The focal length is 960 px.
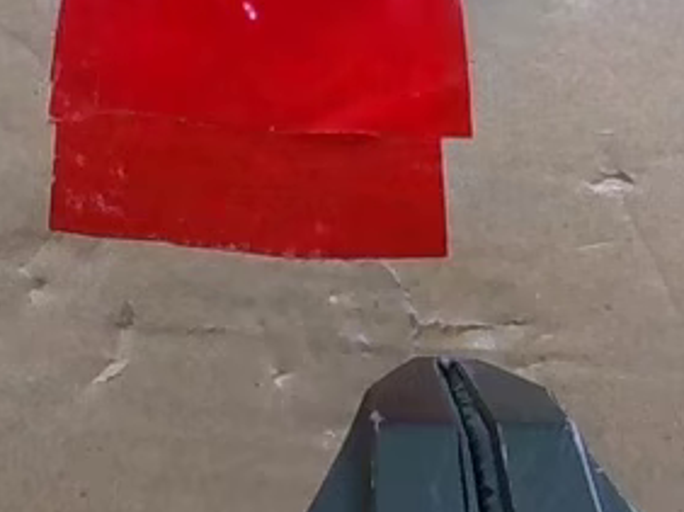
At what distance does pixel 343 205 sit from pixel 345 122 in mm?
11

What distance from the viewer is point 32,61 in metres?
0.113

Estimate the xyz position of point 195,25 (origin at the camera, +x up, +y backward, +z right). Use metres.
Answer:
(0.028, -0.118, -0.018)

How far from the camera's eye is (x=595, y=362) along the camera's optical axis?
0.358 ft

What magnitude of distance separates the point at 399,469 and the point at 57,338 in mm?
47

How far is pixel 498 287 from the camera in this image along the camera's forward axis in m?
0.111

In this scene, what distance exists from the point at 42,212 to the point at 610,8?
79mm

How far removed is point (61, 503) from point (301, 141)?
0.049m

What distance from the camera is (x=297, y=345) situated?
10.5 cm

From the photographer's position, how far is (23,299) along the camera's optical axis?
10.3cm

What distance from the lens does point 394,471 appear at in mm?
69

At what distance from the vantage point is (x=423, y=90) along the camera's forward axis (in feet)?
0.400

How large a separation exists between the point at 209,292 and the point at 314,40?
0.036m

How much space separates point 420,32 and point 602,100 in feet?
0.084

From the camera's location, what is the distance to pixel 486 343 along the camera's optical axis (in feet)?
0.353

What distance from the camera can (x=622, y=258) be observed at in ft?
0.380

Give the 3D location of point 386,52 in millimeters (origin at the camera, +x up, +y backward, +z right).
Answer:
(26, -123, 6)

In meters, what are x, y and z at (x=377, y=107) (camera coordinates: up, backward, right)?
(0.018, -0.120, 0.004)
